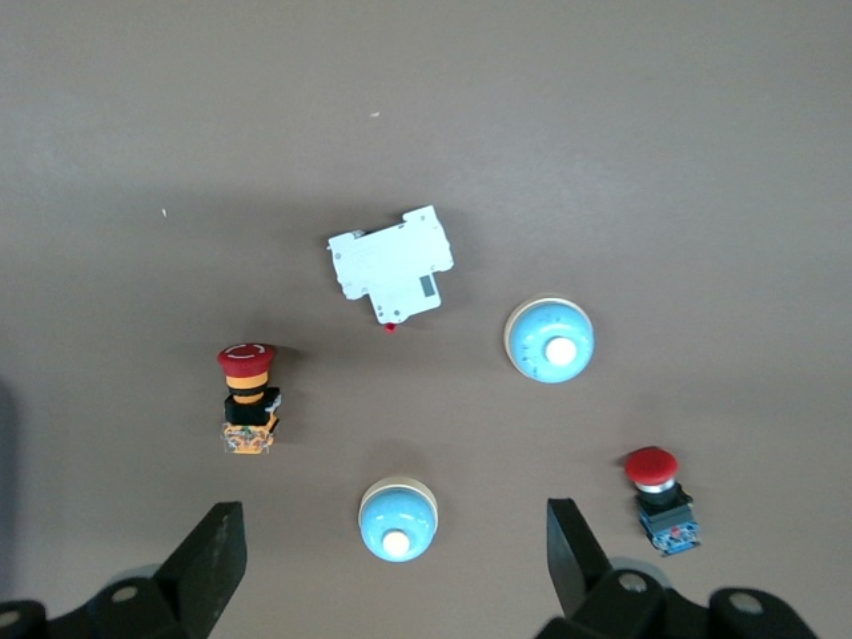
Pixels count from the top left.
How far from the camera would you say the blue bell is?
(1) 3.8 inches
(2) 15.1 inches
(3) 1.9 inches
(4) 7.6 inches

2

